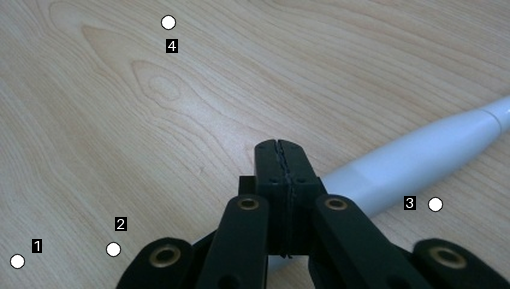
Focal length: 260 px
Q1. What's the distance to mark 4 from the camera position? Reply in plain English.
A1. It's about 0.181 m away.

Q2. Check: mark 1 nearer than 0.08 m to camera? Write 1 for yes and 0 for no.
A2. 0

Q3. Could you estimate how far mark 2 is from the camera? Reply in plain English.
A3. 0.125 m from the camera.

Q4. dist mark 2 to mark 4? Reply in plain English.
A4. It's about 0.147 m.

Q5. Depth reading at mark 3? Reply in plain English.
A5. Estimated at 0.120 m.

